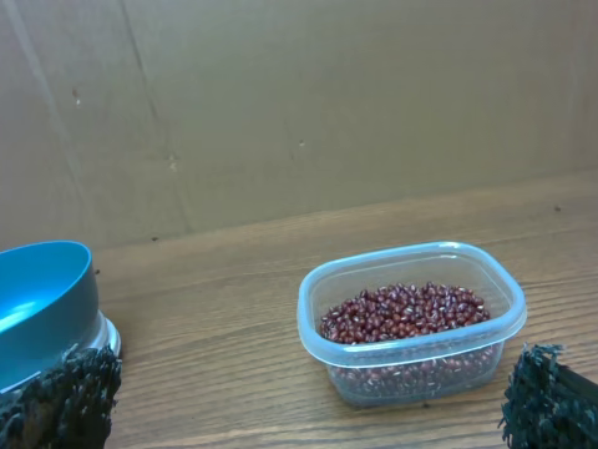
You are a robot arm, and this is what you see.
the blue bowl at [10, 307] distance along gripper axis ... 253 mm
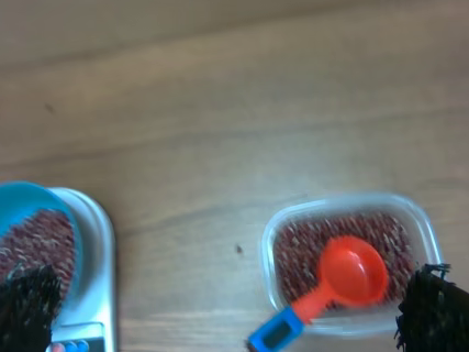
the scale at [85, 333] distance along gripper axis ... 203 mm
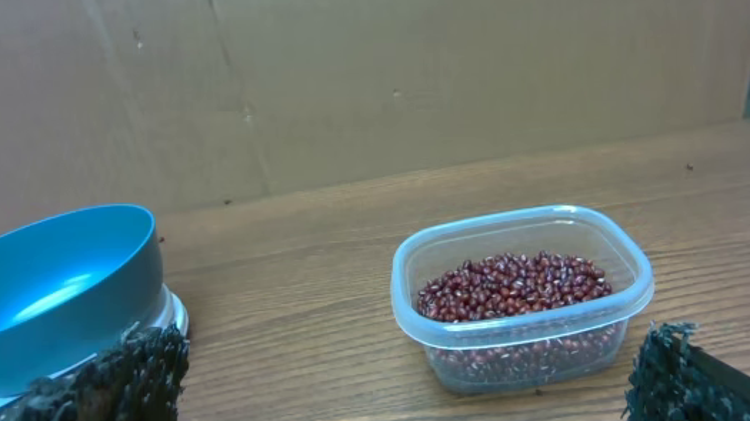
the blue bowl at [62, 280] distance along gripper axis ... 254 mm
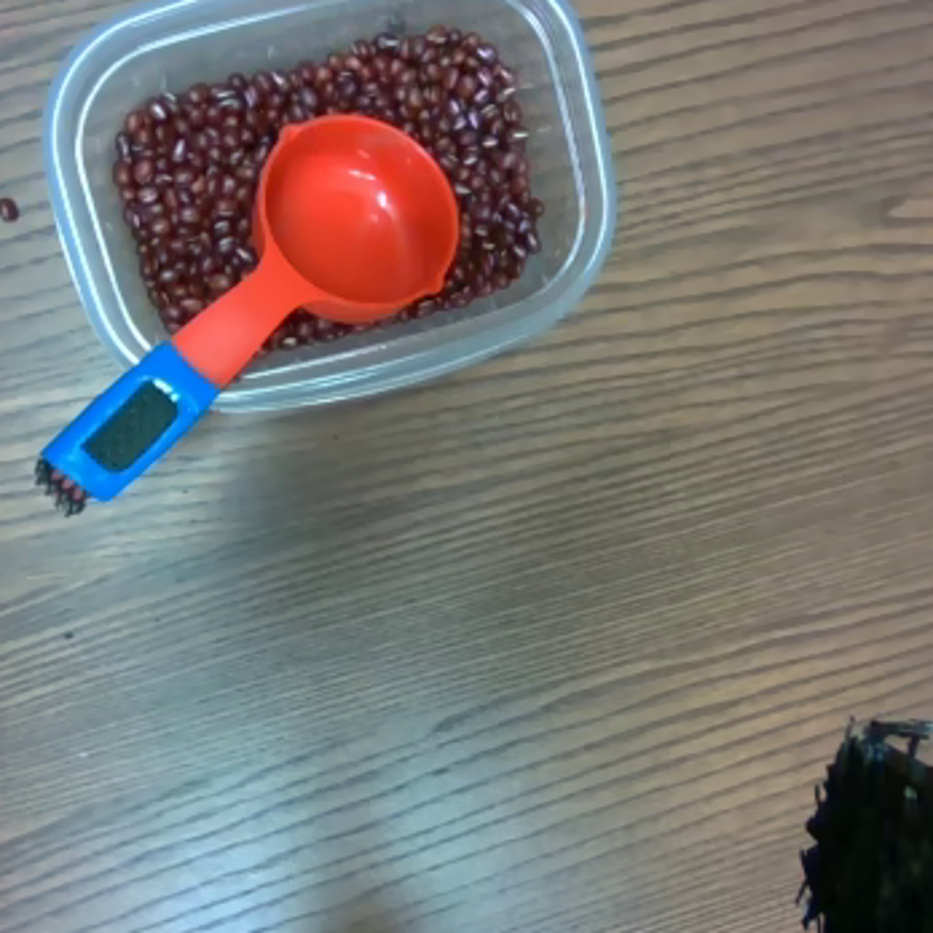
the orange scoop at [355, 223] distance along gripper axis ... 206 mm
